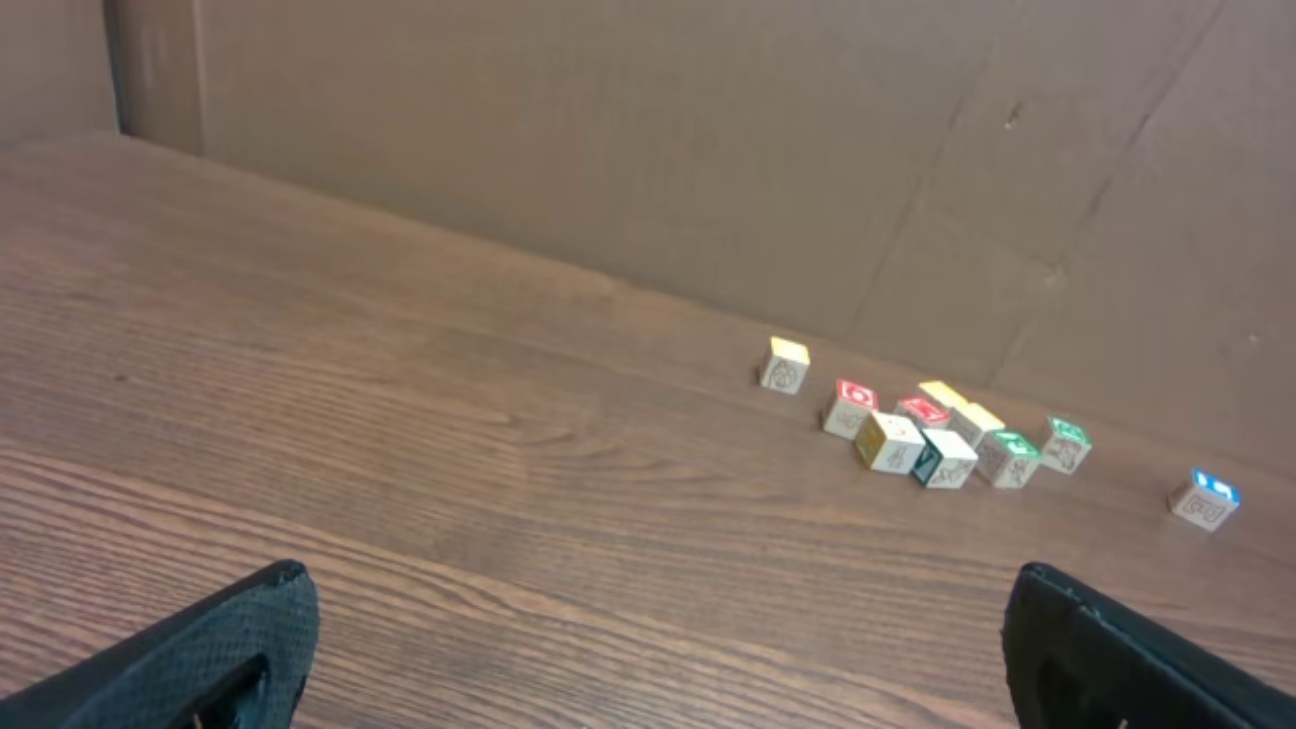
Q: Is the cube at <887, 442> narrower than 0.1 meters or not?
A: Yep
Q: The cube at <887, 442> is the target. Which way does the whitish block at <1203, 499> have to move in the image to reach it, right or left?
A: left
